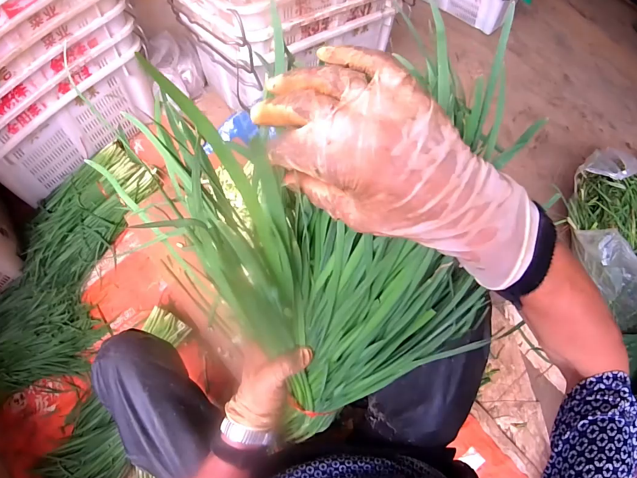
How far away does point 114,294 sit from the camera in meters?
0.92

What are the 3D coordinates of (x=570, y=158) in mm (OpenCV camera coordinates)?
(1024, -297, 1230)

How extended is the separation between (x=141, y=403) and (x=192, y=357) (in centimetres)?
43.8

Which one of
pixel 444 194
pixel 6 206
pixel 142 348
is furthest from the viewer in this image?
pixel 6 206

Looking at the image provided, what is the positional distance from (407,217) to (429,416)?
0.40 meters

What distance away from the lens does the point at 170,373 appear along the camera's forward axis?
1.651 feet

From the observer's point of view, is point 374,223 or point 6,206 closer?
point 374,223

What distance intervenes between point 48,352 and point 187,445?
2.056ft

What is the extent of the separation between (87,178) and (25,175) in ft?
0.69

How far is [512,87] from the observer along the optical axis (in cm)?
135.3

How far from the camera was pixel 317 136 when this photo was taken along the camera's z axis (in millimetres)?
206

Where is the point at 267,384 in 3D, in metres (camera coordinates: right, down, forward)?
(-0.047, 0.146, 0.354)

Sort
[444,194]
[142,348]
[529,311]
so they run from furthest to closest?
[142,348] > [529,311] > [444,194]

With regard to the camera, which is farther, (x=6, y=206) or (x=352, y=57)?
(x=6, y=206)

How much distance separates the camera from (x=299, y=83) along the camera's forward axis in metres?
0.22

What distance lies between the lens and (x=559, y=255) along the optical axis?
0.22 meters

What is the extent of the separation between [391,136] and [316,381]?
302mm

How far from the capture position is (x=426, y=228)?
0.22 metres

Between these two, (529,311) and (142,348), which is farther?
(142,348)

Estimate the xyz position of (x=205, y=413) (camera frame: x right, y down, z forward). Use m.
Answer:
(-0.160, 0.263, 0.498)

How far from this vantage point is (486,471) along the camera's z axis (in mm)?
799

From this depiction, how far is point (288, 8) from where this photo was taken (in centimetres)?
80.7

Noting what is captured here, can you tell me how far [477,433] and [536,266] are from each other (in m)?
0.82
